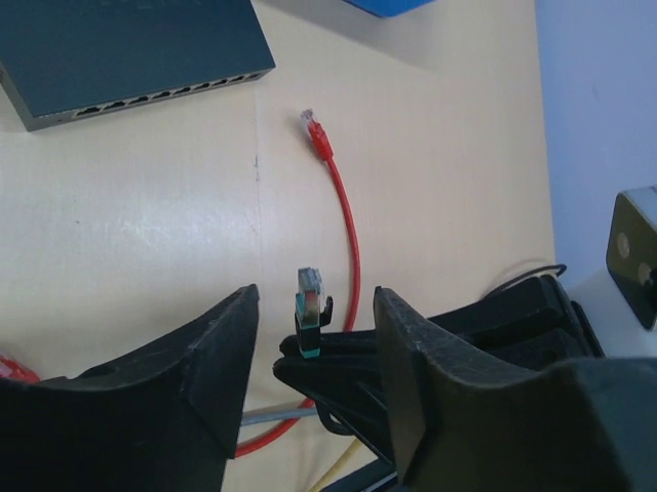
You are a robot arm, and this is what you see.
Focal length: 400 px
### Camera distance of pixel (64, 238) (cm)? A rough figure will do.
21cm

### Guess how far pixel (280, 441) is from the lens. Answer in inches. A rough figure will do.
12in

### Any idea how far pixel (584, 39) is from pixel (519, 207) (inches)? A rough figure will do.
12in

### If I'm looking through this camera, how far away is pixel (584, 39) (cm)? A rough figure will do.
65cm

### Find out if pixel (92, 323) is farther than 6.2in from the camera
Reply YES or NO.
YES

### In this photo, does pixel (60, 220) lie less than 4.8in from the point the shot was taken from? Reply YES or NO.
NO

